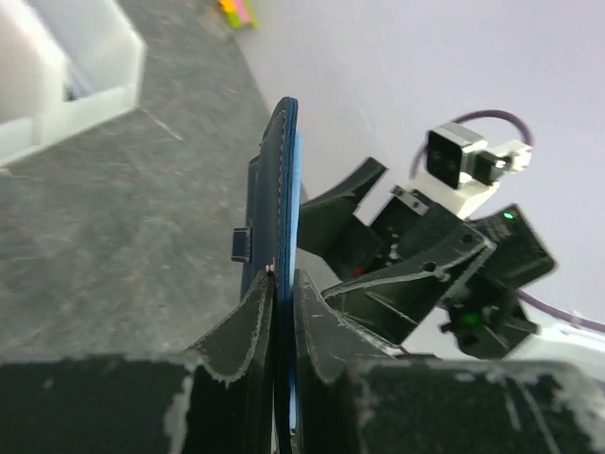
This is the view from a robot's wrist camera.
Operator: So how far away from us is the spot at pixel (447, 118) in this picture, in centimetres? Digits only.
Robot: 75.6
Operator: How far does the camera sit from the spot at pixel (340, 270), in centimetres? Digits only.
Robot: 35.9
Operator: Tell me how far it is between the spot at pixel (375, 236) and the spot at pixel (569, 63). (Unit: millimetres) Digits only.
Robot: 569
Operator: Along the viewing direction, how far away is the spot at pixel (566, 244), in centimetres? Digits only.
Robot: 71.5
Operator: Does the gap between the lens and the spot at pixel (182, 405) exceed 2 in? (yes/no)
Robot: no
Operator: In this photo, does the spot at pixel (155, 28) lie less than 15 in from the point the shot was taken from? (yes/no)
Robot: no
